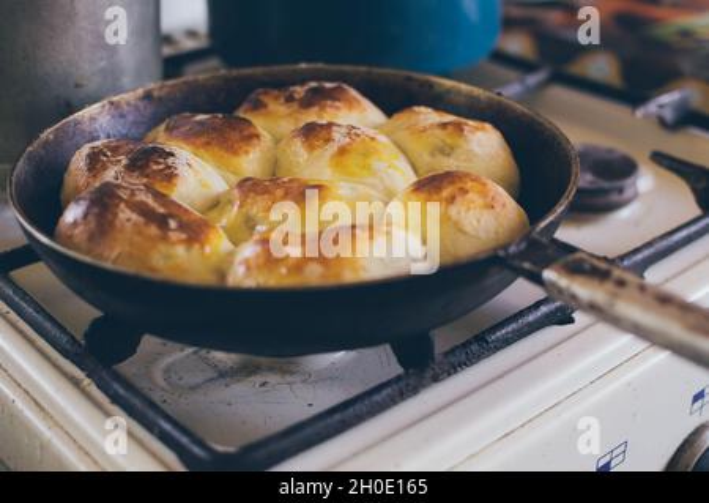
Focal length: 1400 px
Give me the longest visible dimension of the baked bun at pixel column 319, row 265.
~8.2 centimetres
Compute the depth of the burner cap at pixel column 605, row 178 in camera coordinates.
~82.5 centimetres
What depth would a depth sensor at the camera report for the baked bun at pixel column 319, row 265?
~60.5 centimetres
